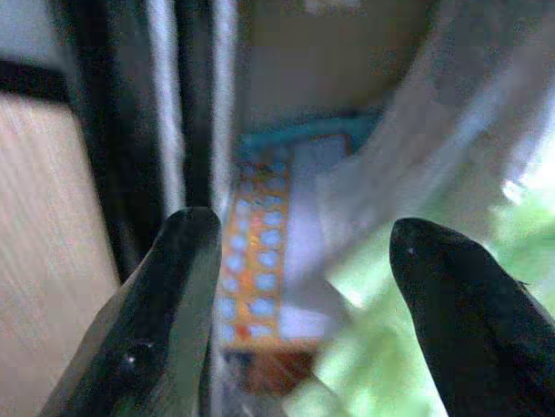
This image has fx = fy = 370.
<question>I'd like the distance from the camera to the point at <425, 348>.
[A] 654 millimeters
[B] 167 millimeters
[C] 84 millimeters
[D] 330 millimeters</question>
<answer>[C]</answer>
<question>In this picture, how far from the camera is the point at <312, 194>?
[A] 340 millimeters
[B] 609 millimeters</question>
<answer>[B]</answer>
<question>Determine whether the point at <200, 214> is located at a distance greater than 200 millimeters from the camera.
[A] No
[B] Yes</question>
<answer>[A]</answer>
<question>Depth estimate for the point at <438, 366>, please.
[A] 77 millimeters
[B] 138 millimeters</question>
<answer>[A]</answer>
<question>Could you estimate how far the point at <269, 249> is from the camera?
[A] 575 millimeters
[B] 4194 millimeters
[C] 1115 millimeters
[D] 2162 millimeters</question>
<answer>[A]</answer>
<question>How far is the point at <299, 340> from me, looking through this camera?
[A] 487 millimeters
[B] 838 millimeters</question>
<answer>[A]</answer>
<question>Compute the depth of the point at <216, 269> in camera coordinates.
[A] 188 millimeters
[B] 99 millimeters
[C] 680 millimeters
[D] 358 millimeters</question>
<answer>[B]</answer>
